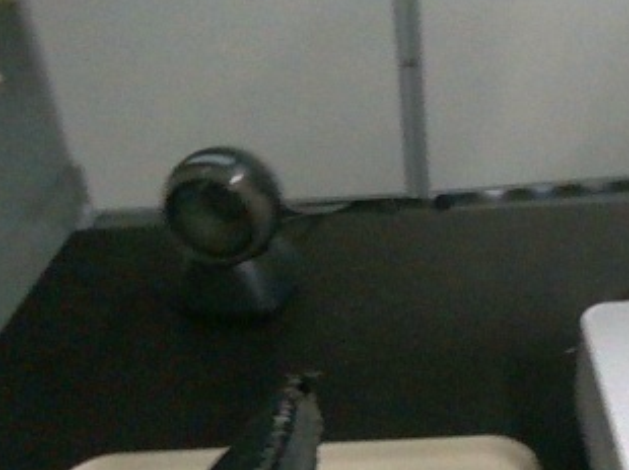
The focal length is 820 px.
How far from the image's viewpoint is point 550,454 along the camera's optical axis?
0.497m

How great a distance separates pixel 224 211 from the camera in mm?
649

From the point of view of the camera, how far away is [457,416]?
21.23 inches

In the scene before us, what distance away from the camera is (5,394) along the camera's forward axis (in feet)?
2.073

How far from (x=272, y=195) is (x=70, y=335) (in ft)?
0.644

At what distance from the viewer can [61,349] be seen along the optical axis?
0.670 metres

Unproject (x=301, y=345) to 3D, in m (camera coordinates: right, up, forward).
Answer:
(-0.008, -0.084, 0.634)

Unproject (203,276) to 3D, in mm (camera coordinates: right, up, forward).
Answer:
(-84, -33, 673)

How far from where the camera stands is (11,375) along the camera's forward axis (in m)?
0.650

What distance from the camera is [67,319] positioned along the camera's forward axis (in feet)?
2.314

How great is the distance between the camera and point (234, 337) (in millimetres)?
655

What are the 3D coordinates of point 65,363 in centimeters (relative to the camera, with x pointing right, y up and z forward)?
(-18.2, -9.6, 65.4)

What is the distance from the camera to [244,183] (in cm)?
63.6

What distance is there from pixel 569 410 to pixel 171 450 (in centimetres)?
26.3

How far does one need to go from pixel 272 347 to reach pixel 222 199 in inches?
4.68
